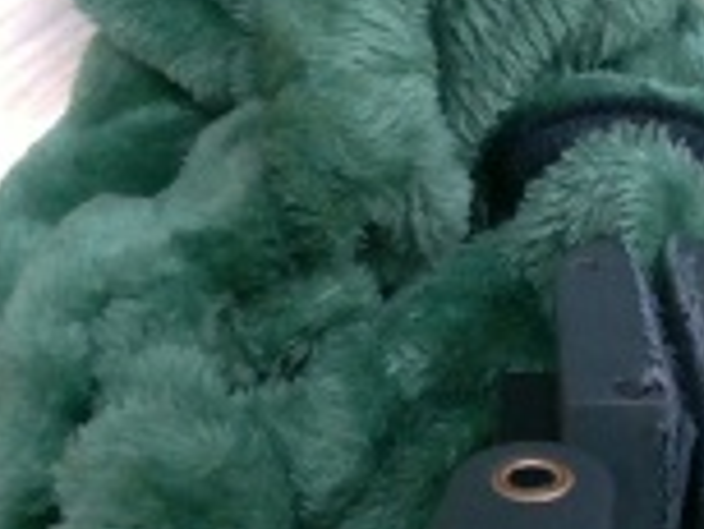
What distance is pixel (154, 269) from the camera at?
14.6 centimeters
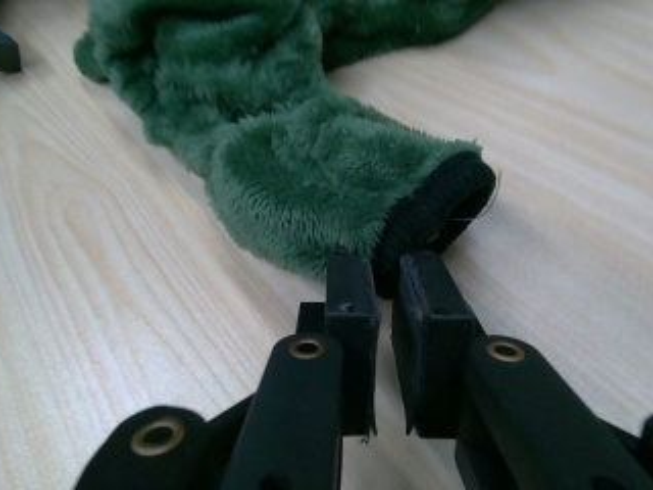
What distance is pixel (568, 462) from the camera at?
4.7 centimeters
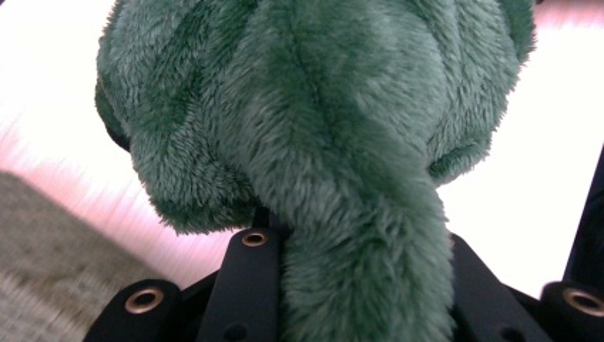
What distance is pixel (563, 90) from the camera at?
30.0 centimeters
